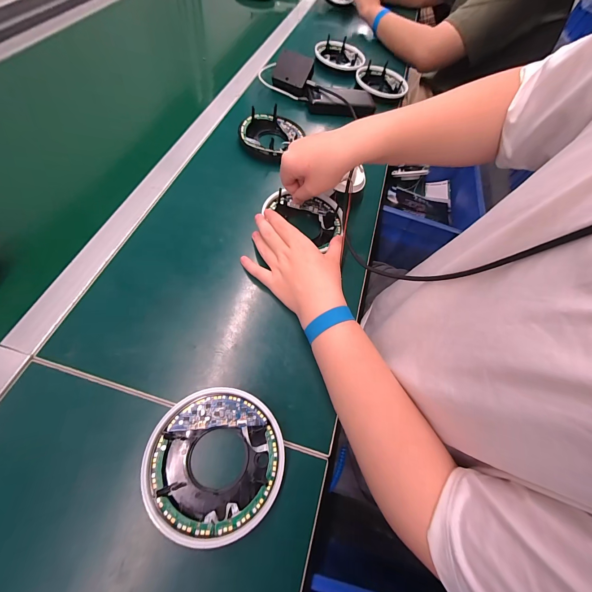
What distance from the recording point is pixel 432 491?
0.827ft

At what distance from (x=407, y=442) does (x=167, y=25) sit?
1.68m

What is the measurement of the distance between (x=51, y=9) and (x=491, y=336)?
1.19 meters

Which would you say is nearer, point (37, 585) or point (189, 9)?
point (37, 585)

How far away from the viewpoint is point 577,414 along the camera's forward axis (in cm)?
16.7

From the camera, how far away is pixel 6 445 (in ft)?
0.91

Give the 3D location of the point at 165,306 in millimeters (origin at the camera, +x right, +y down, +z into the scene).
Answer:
(-171, 14, 378)

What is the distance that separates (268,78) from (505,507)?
786 mm

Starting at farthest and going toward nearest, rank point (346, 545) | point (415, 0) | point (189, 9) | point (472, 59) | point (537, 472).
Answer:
point (189, 9) > point (415, 0) > point (472, 59) > point (346, 545) > point (537, 472)

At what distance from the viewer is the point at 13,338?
1.054ft

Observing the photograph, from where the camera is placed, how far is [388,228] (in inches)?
30.74

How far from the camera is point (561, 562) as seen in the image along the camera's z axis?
0.546 feet

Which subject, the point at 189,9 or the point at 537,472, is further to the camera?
the point at 189,9

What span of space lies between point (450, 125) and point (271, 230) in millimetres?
256

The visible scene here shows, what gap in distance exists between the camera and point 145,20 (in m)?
1.11

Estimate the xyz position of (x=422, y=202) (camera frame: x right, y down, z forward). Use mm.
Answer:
(417, -310, 946)

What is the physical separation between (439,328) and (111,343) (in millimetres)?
373

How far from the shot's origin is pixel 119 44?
111.2cm

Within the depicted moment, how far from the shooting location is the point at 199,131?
1.822ft

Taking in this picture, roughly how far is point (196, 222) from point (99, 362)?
0.23 m

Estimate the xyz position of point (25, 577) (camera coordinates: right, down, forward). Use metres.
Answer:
(-0.234, 0.243, 0.248)

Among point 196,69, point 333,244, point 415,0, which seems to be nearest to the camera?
point 333,244

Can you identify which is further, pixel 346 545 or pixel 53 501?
pixel 346 545
